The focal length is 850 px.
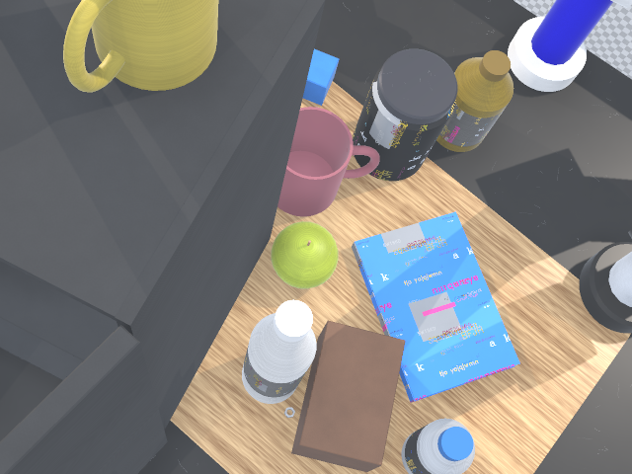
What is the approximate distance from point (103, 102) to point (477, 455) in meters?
0.58

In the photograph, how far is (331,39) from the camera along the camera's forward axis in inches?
40.80

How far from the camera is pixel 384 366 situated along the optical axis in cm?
82.5

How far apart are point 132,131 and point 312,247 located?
1.331 feet

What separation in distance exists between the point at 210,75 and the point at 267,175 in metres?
0.17

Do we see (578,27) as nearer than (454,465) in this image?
No

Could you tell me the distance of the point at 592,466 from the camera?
89.6 centimetres

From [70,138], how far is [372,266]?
0.50 m

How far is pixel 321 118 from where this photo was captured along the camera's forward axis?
2.947ft

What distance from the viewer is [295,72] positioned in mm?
557

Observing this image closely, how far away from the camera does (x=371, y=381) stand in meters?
0.82

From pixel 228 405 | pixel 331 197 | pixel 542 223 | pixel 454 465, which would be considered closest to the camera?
pixel 454 465

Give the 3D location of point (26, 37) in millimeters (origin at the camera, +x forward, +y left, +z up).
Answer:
(493, 168, 116)

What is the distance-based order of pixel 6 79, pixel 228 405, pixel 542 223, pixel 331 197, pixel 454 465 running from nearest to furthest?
pixel 6 79
pixel 454 465
pixel 228 405
pixel 331 197
pixel 542 223

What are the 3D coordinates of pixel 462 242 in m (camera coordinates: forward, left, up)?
(0.946, -0.163, -0.006)

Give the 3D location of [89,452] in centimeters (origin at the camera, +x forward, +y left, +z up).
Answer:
(54.6, 14.6, -13.9)

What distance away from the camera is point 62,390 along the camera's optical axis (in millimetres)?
428

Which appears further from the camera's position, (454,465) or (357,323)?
(357,323)

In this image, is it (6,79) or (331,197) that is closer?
(6,79)

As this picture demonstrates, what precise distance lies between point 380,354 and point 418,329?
90 millimetres

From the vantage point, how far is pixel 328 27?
3.417 ft

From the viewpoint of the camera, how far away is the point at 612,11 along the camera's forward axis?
3.544 ft

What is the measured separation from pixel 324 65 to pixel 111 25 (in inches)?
21.68
